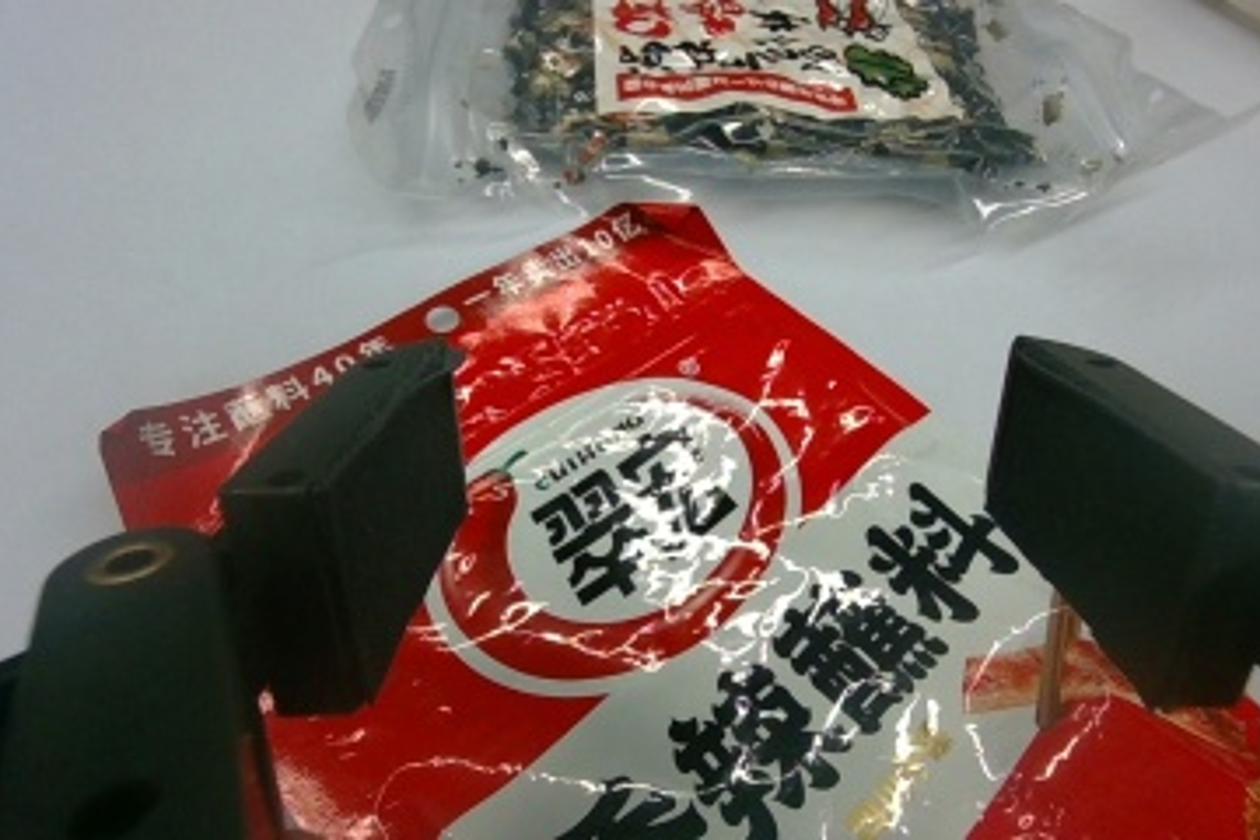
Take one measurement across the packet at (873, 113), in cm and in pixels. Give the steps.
Actual size ~ 26.6 cm
Opposite edges: (351, 113), (1212, 113)
Size in pixels = 1212 - 351 = 861 px
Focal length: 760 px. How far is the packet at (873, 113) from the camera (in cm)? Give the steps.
Depth = focal length * actual size / size in pixels = 760 * 26.6 / 861 = 23.5 cm
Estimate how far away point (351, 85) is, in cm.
24.8
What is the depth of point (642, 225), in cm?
20.9
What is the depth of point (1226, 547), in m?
0.074
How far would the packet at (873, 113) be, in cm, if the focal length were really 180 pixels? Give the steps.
Depth = focal length * actual size / size in pixels = 180 * 26.6 / 861 = 5.6 cm
